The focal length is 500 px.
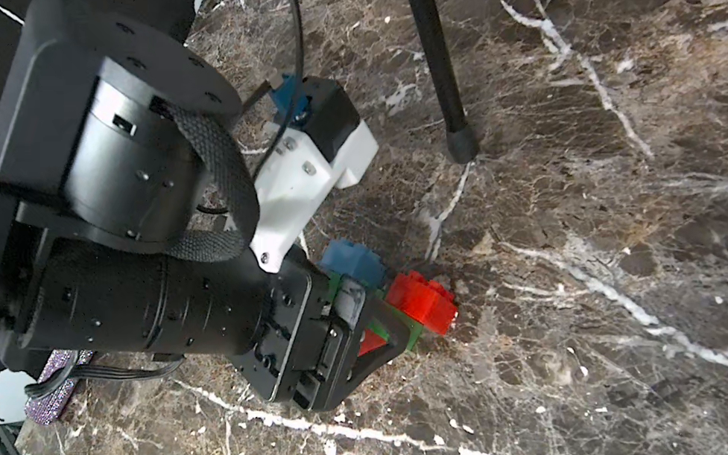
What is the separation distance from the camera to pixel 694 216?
0.28 meters

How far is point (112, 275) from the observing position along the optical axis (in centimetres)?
19.0

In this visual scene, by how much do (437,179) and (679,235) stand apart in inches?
5.97

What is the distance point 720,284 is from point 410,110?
236 millimetres

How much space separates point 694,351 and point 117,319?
0.27 meters

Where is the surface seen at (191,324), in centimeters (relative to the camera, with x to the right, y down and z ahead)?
(-7.8, 4.1, 21.8)

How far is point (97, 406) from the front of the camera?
0.50 meters

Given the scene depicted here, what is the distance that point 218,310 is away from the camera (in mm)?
226

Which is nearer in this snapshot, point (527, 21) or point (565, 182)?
point (565, 182)

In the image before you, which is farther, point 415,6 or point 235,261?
point 415,6

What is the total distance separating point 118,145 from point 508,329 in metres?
0.23

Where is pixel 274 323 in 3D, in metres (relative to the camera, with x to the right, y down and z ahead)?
(-0.045, 0.046, 0.244)

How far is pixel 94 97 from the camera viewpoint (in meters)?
0.15

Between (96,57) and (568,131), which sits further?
(568,131)

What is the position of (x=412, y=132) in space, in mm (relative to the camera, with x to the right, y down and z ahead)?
(35, -65, 404)

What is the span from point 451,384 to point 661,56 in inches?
8.51

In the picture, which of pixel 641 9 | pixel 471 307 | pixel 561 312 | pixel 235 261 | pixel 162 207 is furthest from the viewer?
pixel 641 9

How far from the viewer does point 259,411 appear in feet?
1.24

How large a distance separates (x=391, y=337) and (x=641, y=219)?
0.15 meters

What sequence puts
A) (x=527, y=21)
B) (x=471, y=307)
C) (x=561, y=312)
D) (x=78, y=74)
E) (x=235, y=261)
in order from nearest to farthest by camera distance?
(x=78, y=74), (x=235, y=261), (x=561, y=312), (x=471, y=307), (x=527, y=21)

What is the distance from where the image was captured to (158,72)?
0.17m

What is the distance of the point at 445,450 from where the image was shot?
29.2 centimetres

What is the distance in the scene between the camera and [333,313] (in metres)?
0.25
